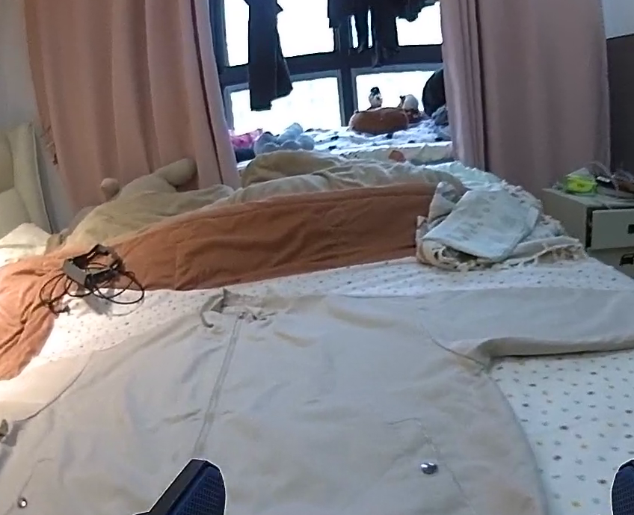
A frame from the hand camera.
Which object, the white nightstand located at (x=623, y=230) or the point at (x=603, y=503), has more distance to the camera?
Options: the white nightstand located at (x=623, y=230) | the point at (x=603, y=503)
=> the white nightstand located at (x=623, y=230)
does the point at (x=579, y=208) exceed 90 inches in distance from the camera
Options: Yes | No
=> No
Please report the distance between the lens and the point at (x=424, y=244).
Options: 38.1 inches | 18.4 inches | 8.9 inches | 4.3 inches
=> 38.1 inches
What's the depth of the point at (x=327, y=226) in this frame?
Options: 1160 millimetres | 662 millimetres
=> 1160 millimetres
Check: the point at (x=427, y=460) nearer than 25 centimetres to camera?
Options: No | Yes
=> No
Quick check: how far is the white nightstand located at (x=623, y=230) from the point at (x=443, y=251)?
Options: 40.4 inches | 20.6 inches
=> 40.4 inches
